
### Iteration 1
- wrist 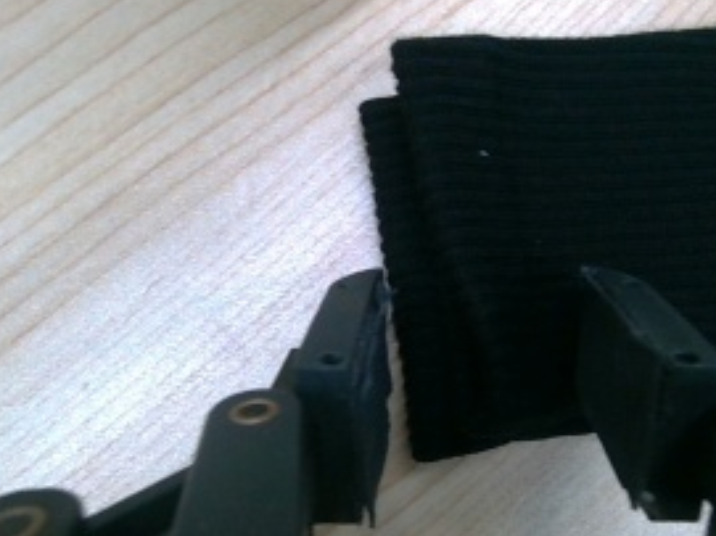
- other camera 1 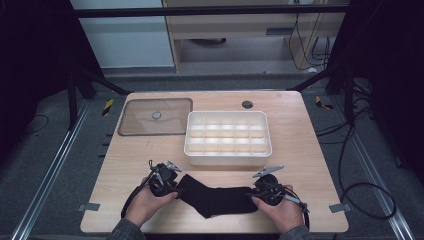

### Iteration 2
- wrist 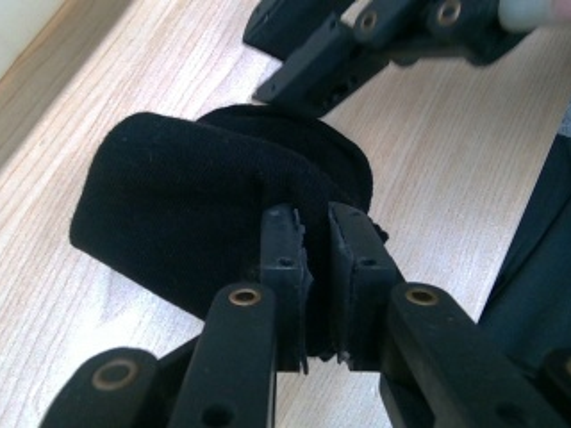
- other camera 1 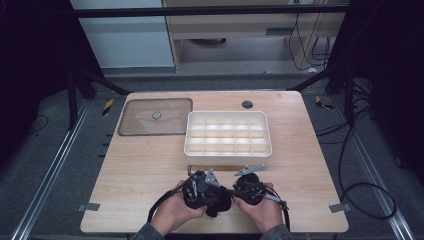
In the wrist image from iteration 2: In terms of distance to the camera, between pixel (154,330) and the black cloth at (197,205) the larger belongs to pixel (154,330).
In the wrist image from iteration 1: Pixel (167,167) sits 0.122 meters from the camera.
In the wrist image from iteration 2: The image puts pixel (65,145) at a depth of 0.156 meters.
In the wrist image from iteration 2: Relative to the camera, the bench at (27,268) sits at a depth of 0.145 meters.
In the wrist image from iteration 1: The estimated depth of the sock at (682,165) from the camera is 0.116 meters.
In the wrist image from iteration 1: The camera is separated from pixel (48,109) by 0.125 meters.
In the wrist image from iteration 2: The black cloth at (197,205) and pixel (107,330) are 0.080 meters apart.
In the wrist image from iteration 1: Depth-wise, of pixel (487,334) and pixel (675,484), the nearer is pixel (675,484).
